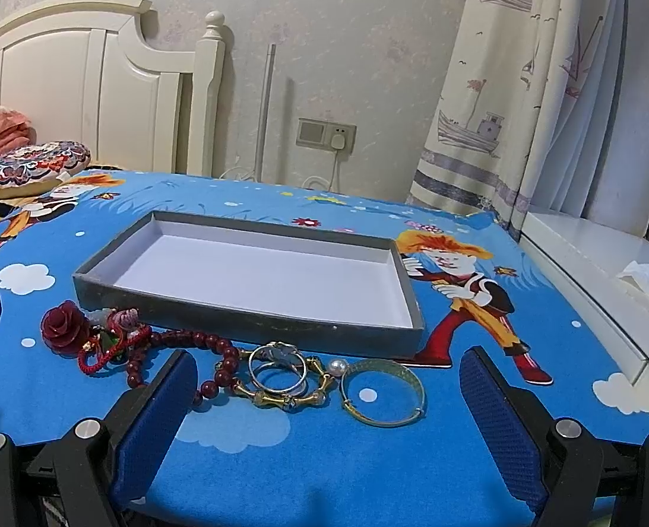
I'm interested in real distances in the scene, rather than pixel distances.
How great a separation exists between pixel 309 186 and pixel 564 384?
98.4cm

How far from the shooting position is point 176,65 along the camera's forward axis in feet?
3.085

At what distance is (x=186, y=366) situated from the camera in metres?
0.103

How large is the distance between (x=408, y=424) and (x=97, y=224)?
1.467 ft

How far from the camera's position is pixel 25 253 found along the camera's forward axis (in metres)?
0.330

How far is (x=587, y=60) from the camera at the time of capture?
17.28 inches

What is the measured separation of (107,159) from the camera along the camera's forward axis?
3.590 ft

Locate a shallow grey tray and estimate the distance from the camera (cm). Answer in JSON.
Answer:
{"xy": [244, 326], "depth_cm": 26.7}

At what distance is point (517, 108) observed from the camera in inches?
25.39

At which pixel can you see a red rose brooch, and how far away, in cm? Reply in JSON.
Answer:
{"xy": [63, 327], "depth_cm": 21.9}

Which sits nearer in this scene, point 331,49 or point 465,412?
point 465,412

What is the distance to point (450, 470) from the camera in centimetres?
19.0

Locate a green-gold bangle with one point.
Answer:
(384,393)

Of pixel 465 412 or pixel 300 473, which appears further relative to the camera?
pixel 465 412

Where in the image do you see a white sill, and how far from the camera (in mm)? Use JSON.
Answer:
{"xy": [640, 317], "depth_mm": 271}

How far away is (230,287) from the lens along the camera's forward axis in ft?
1.116

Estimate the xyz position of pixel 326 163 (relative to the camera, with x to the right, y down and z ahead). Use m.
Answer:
(0.007, -0.310, 1.113)

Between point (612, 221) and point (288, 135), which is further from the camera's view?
point (288, 135)

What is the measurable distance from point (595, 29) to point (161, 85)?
1.146m

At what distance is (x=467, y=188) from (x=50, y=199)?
0.838 m

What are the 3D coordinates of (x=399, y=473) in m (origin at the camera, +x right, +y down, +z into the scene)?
(0.044, 0.124, 0.188)
